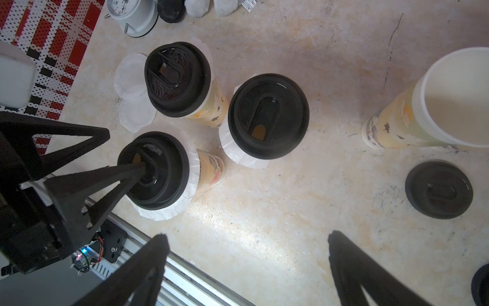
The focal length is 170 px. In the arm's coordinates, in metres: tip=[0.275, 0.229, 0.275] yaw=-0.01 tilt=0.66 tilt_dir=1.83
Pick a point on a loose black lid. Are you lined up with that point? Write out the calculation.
Loose black lid: at (439, 189)
Going straight down, the gripper lands at: (273, 200)
Error right in the picture ≈ 0.271 m
Error up in the picture ≈ 0.024 m
Picture right, in the arm's axes = (cos(yaw), sin(yaw)) = (cos(-0.01), sin(-0.01)) = (1.000, -0.010)
Picture up, in the arm's axes = (-sin(yaw), cos(yaw)) = (0.010, 1.000)
Move = error right × picture right + error up × picture up = 0.271 × (1.000, -0.010) + 0.024 × (0.010, 1.000) = (0.271, 0.021) m
New position = tip + move = (0.275, 0.229) + (0.271, 0.021) = (0.546, 0.250) m
Length of the move = √(0.271² + 0.021²) = 0.272 m
Lined up (within 0.02 m)? 0.272 ≥ 0.02, so no
